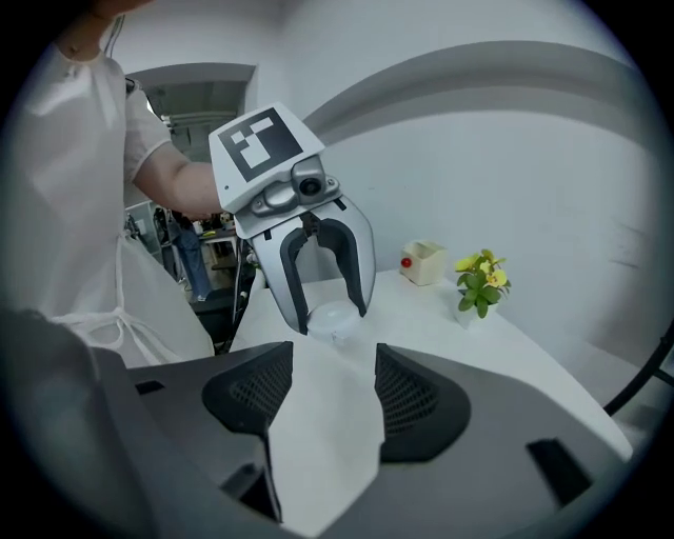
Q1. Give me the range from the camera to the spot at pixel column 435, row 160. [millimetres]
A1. 483 mm.

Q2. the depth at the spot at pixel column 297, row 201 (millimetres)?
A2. 126 mm.

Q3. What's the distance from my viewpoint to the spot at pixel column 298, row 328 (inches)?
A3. 5.0 in.

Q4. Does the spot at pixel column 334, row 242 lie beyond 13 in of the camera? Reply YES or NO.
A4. NO.

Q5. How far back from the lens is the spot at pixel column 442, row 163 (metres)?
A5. 0.468 m.

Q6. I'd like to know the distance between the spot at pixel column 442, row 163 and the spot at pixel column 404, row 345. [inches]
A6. 24.8 in.

